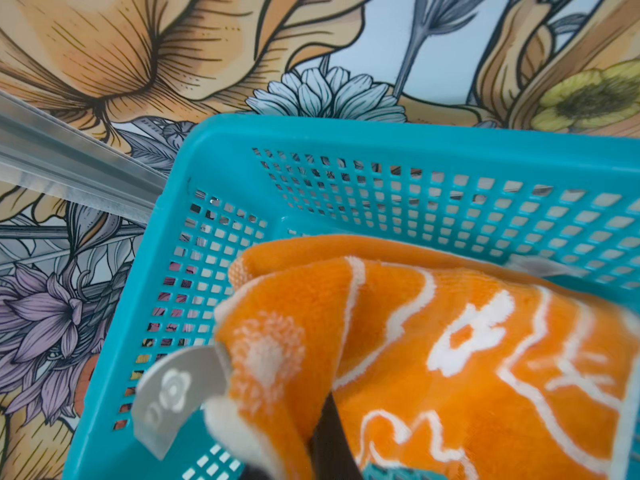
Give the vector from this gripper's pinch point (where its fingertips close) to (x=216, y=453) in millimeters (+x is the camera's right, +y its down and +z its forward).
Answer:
(-77, 114, 123)

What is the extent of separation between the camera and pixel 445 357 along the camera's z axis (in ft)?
0.510

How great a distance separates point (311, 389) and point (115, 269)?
266 millimetres

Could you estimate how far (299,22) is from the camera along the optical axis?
0.400 feet

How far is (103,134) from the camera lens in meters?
0.203

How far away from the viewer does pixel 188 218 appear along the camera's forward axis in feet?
0.642

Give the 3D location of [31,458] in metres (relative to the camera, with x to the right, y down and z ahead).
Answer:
(-0.218, 0.155, 0.192)

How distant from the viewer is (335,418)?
0.073 meters

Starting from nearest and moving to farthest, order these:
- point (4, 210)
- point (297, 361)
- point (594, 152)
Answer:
point (297, 361) → point (594, 152) → point (4, 210)

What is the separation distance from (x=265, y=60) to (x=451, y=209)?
0.132 metres

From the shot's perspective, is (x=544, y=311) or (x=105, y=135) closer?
(x=544, y=311)

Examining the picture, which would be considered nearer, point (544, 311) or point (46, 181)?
point (544, 311)

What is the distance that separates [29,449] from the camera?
0.190 metres

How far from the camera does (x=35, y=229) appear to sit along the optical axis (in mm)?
194

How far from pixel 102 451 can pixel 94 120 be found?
21.6 centimetres

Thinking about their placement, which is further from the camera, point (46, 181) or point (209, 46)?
point (46, 181)

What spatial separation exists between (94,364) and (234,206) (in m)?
0.189

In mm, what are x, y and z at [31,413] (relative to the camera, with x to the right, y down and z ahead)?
(-219, 123, 192)

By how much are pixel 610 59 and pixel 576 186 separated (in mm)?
77

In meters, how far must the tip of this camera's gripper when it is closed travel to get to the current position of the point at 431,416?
0.108

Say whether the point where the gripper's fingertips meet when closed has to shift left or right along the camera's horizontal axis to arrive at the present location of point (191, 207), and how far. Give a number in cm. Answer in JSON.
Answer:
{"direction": "left", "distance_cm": 9.1}

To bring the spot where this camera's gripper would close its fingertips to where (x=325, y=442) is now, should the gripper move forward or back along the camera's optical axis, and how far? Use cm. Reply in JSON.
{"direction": "back", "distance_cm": 3.0}

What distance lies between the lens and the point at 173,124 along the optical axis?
19.3 centimetres

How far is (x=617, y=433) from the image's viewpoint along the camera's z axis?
0.151 m

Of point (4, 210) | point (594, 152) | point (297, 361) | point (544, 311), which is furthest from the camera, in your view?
point (4, 210)

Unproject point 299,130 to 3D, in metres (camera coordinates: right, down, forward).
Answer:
(-0.013, -0.060, 0.155)

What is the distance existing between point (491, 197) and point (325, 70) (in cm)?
10.7
